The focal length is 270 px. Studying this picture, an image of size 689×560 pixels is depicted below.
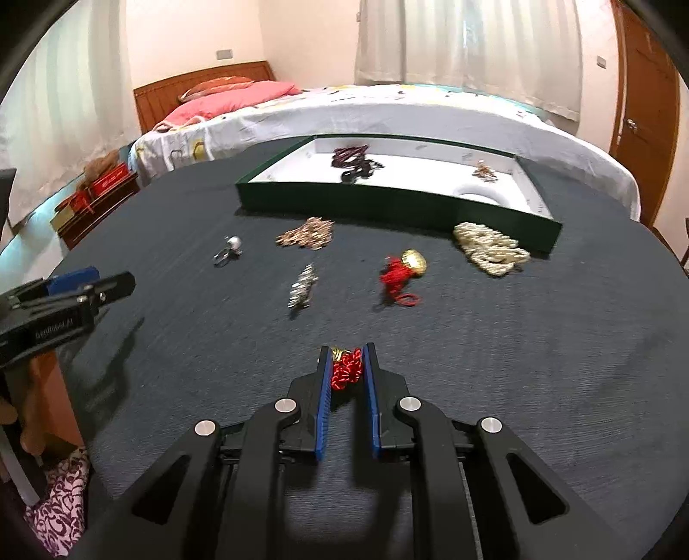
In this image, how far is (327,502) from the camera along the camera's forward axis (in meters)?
0.086

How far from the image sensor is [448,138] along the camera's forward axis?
0.484 metres

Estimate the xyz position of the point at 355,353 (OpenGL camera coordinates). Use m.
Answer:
(0.003, -0.029, -0.117)

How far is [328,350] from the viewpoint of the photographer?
11.3 cm

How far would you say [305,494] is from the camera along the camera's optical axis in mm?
89

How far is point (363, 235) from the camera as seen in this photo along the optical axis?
21.9 centimetres

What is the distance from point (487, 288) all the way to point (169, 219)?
37.7 centimetres

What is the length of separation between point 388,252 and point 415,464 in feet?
0.537

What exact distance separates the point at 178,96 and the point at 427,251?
180.5 centimetres

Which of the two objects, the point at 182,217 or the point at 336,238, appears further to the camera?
the point at 182,217

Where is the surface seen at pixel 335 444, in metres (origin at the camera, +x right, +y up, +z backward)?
(-0.006, -0.071, -0.106)

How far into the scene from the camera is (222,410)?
0.119 meters

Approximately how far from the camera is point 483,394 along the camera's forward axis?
11.6 cm

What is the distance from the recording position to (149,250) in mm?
245

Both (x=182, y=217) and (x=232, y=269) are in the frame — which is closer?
(x=232, y=269)

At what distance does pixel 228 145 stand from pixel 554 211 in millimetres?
880

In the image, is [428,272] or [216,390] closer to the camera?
[216,390]
